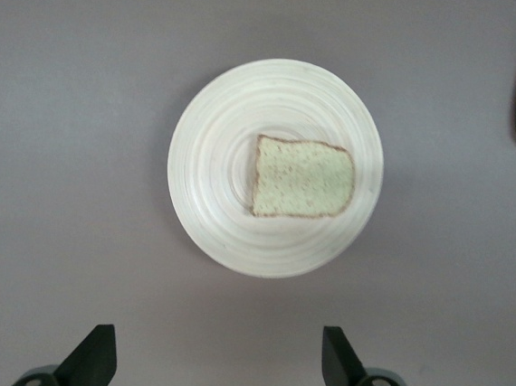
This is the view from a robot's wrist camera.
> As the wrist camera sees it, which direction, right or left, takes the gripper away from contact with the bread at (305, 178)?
left
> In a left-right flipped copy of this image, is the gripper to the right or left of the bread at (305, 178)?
right
